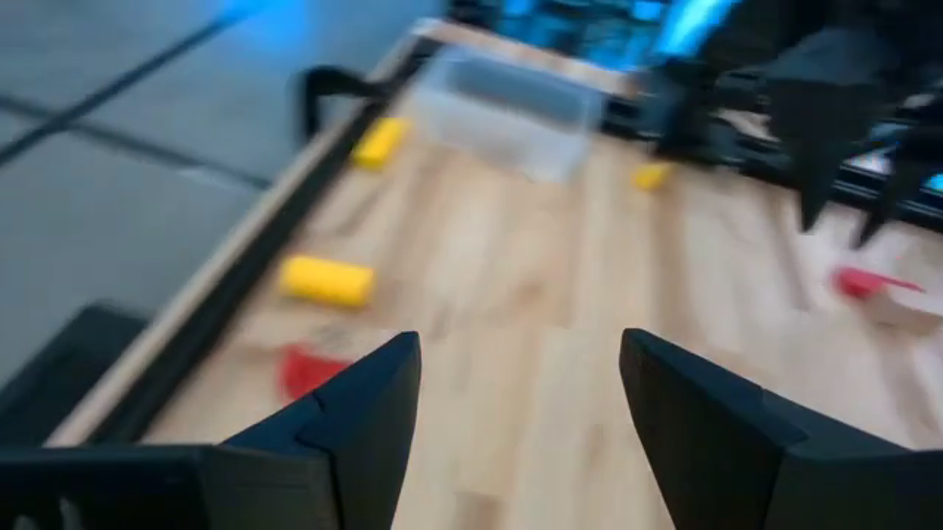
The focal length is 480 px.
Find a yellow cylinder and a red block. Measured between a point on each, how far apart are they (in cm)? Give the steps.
Yellow cylinder: at (321, 280), depth ≈ 35.9 cm
Red block: at (859, 281), depth ≈ 48.7 cm
Difference across the image ≈ 51.2 cm
Depth difference = 48.7 - 35.9 = 12.8 cm
Distance = sqrt(difference across the image^2 + depth difference^2) = sqrt(51.2^2 + 12.8^2) = 52.8 cm
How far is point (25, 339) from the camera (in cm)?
115.1
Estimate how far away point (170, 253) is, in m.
1.39
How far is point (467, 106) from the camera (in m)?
0.50
